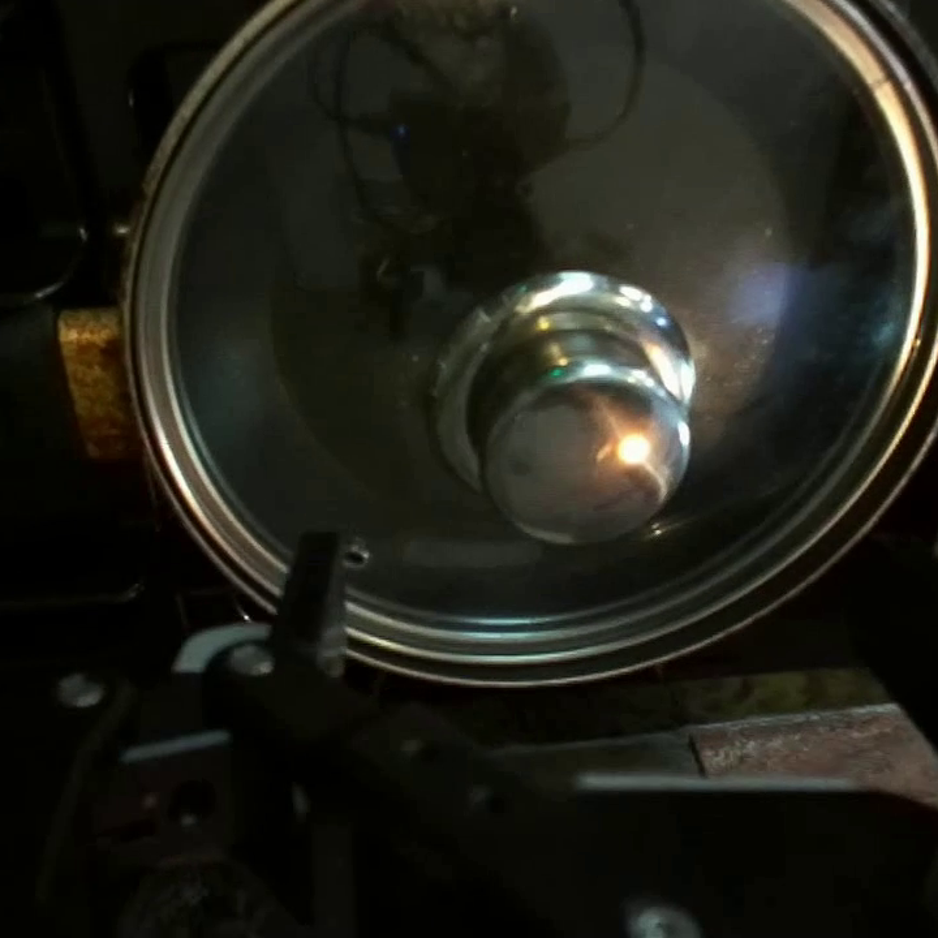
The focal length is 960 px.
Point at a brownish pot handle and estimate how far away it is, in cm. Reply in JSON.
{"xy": [93, 383], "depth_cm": 23.1}
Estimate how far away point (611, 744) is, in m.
0.421
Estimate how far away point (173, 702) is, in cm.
11.4
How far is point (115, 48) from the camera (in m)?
0.249
